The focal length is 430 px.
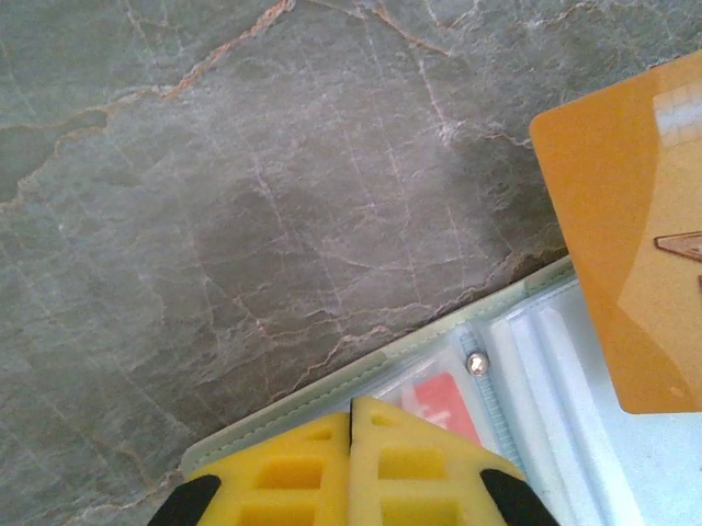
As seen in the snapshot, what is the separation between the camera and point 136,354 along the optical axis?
10.4 cm

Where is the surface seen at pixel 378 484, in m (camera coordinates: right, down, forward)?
(0.005, 0.031, 0.060)

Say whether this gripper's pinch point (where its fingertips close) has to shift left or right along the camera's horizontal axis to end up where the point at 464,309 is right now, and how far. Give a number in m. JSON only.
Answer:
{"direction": "right", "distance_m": 0.032}

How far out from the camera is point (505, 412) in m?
0.123

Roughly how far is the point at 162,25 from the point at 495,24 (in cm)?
8.6

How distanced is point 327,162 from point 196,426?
7.5 cm

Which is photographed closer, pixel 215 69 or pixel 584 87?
pixel 215 69

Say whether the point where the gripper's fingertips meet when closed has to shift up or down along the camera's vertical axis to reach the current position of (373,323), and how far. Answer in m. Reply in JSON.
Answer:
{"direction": "up", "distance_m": 0.019}

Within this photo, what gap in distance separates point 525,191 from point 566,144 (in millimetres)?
32

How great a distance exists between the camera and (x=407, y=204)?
11.6 cm

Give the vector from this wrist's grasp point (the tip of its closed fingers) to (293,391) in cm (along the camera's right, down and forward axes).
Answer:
(-1.5, -0.1, 2.0)

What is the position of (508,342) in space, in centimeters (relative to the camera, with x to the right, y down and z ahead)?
(4.4, 2.1, 11.5)

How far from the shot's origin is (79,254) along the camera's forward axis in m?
0.100

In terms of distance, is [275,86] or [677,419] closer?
[275,86]

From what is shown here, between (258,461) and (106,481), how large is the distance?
0.061 metres

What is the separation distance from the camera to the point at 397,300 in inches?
4.62

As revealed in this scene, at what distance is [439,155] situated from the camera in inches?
4.58

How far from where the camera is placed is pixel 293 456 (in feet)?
0.230

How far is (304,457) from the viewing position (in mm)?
70

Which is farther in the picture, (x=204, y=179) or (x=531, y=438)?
(x=531, y=438)

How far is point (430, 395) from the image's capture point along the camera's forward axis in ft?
0.377

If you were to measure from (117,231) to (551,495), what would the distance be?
14.2 cm

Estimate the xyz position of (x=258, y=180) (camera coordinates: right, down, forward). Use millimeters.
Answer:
(-22, -21, 107)

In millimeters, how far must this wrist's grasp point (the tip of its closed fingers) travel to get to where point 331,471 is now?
29
